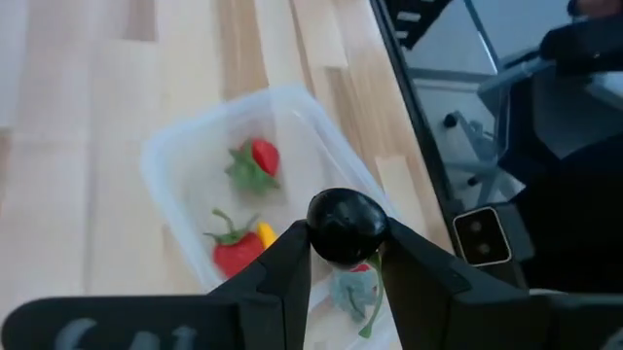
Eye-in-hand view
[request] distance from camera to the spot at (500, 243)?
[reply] approx. 9.1in
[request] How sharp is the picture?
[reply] The picture is rather soft and blurry, with little fine detail.
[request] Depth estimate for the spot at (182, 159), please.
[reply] approx. 9.2in
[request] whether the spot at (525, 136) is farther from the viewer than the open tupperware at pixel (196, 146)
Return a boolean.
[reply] true
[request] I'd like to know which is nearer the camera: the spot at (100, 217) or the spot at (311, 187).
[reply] the spot at (100, 217)
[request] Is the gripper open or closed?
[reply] Closed around an object.
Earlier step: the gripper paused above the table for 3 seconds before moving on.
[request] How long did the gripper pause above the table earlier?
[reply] It paused for 3 seconds.
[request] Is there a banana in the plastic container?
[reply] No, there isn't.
